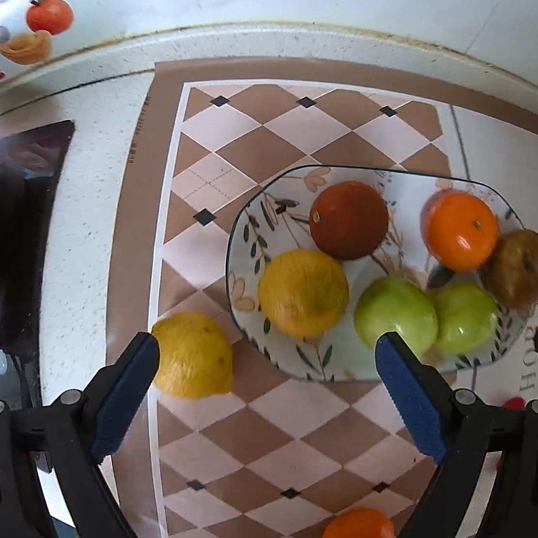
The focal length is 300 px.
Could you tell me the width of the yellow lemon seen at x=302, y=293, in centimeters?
Approximately 5.6 centimeters.

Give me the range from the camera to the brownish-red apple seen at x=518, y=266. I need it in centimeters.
I'd say 16.7 centimeters.

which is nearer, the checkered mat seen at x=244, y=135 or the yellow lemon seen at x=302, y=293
I'd say the yellow lemon.

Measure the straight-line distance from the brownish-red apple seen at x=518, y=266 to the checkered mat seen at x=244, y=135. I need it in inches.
Close to 10.2 inches.

